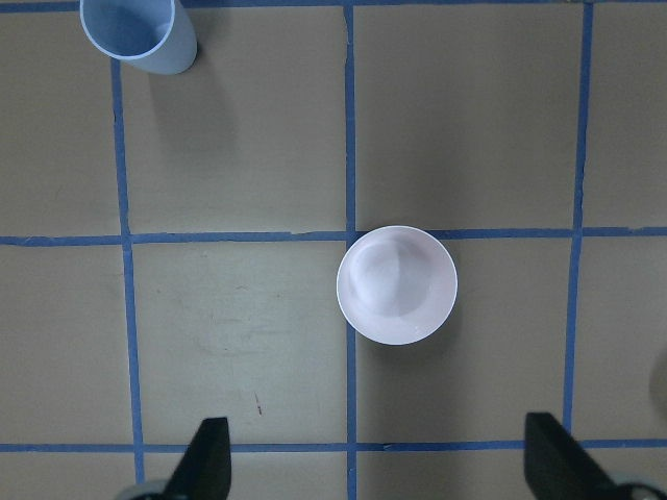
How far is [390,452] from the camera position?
54.1cm

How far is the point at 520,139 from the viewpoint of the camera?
50.1 centimetres

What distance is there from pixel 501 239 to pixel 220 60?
1.136 ft

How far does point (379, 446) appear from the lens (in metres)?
0.540

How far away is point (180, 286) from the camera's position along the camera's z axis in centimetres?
52.1

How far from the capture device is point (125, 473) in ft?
1.791

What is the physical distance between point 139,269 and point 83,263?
6.0 cm

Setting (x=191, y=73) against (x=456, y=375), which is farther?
(x=456, y=375)

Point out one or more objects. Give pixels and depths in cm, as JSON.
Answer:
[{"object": "pale pink bowl", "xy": [396, 284], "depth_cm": 51.7}]

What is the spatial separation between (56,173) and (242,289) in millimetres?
229

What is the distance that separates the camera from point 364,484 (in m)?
0.546

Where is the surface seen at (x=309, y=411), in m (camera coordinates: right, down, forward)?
(-0.030, 0.178, 0.536)

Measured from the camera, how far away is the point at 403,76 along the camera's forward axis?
0.495 meters

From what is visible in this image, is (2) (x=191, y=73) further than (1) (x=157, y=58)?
Yes

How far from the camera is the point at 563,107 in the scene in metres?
0.497

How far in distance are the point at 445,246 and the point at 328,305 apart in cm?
14.0

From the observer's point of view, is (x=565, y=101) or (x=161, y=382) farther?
(x=161, y=382)

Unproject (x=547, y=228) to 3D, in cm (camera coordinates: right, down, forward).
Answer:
(22.4, -2.5, 51.1)
